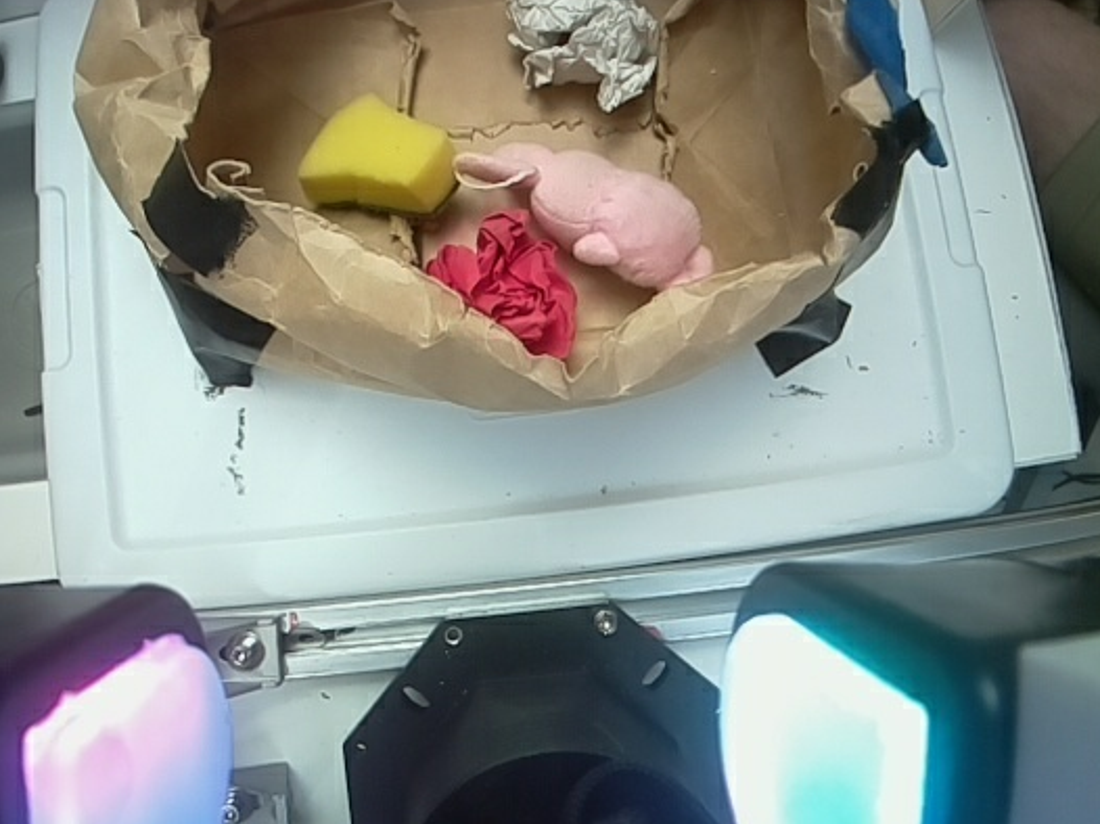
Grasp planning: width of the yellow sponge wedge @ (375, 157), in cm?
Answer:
4.1
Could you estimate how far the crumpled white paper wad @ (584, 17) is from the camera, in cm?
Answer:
25.9
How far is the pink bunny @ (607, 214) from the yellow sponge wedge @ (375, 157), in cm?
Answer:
8.8
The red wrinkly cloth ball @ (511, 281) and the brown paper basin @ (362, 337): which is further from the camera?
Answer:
red wrinkly cloth ball
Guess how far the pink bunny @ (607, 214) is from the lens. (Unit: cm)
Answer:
25.0
